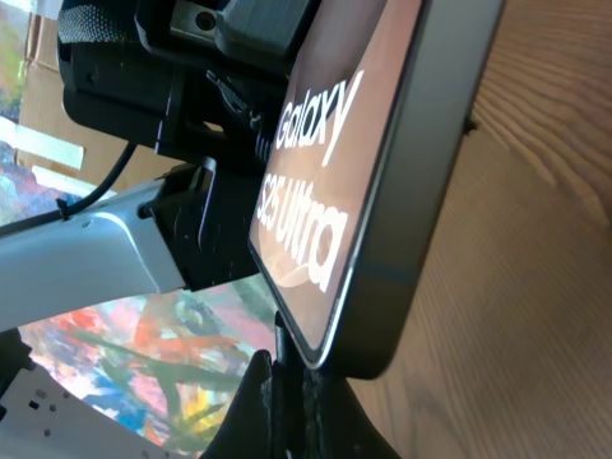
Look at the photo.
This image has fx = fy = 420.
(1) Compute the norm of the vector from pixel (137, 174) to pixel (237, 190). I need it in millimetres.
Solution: Around 661 mm.
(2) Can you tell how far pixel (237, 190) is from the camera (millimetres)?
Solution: About 202 mm from the camera.
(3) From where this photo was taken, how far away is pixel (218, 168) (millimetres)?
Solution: Close to 196 mm.
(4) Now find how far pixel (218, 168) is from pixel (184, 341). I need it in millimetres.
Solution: Roughly 935 mm.
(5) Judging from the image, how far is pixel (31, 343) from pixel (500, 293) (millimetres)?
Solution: It's about 1120 mm.
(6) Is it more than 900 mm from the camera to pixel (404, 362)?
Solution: No
